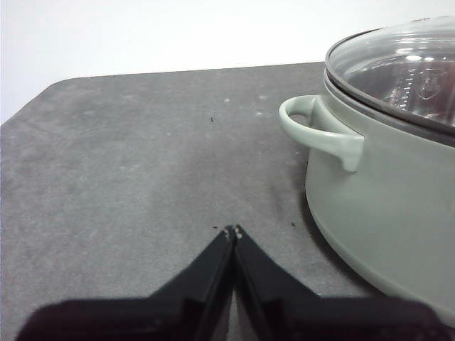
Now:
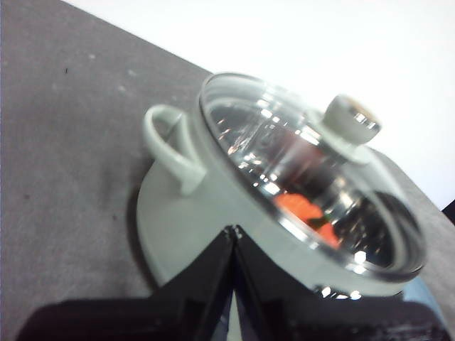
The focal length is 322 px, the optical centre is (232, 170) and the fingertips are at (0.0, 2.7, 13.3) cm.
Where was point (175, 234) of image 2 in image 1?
[359, 218]
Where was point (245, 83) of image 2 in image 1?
[373, 38]
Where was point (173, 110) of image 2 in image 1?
[306, 97]
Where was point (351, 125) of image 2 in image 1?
out of view
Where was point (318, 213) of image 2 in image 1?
out of view
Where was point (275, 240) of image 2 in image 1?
out of view
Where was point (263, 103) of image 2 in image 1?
[404, 50]
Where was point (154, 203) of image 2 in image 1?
[323, 193]
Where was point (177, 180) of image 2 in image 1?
[336, 158]
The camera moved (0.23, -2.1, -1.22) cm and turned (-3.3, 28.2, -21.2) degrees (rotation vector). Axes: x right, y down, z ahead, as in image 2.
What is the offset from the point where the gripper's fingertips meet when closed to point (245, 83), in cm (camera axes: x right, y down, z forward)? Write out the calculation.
In image 1: (373, 38)
Lens distortion: small
With the camera's turn undone = (373, 38) rotated by (3.3, -28.2, 21.2) degrees = (248, 59)
Disparity in y = 59 - 83 = -24 px
Pixels from centre = 59 - 170 = -111 px
Depth = (focal length × move down - pixels from centre × move ahead) / disparity = (322 × (-2.1) - (-111) × (-1.22)) / (-24) = (-676.2 - 135.42) / (-24) = -811.62 / (-24) = 33.8 cm
Right of the camera = (x - centre x) × depth / focal length = (245 - 232) × 33.8 / 322 = 1.4 cm
Down from the camera = (y - centre y) × depth / focal length = (83 - 170) × 33.8 / 322 = -9.1 cm
From the fingertips = (right, down, depth) - fingertips = (1.4, -9.1, 33.8) - (0.0, 2.7, 13.3) = (1.4, -11.8, 20.5) cm
Between the fingers? no
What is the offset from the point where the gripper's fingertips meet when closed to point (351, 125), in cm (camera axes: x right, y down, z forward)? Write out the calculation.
In image 1: out of view, so can't triangulate
Estimated depth ≈ 25.2 cm
Right of the camera = (x - centre x) × depth / focal length = (351 - 232) × 25.2 / 322 = 9.3 cm
Down from the camera = (y - centre y) × depth / focal length = (125 - 170) × 25.2 / 322 = -3.5 cm
From the fingertips = (right, down, depth) - fingertips = (9.3, -3.5, 25.2) - (0.0, 2.7, 13.3) = (9.3, -6.2, 11.9) cm
Between the fingers? no
